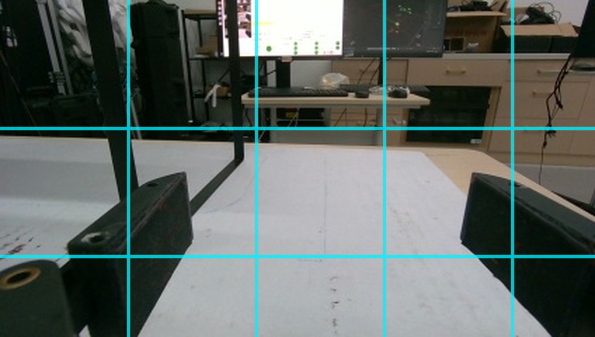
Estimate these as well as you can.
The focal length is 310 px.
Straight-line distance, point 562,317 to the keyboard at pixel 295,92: 1330 millimetres.
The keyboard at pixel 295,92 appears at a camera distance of 1341 millimetres.
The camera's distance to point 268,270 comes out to 172 millimetres.
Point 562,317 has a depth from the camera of 63 millimetres.
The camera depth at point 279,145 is 422 millimetres.
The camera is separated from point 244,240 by 200 millimetres.
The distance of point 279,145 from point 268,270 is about 266 millimetres.
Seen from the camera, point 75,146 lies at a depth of 419 millimetres.
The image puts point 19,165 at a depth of 346 millimetres.
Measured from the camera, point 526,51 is 2116 millimetres away.
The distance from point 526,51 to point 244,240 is 2666 millimetres.
